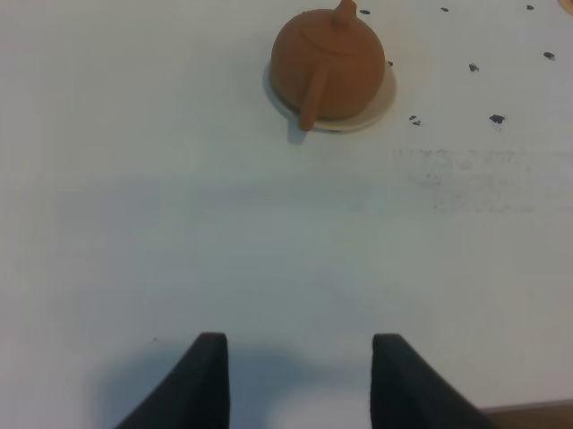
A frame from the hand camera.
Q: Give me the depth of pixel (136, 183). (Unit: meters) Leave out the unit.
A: 0.391
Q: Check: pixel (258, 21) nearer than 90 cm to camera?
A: Yes
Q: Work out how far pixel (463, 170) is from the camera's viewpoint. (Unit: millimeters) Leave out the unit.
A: 411
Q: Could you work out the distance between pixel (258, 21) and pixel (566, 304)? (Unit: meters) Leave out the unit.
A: 0.336
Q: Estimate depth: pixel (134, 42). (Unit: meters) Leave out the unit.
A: 0.467
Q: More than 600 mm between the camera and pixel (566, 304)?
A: No
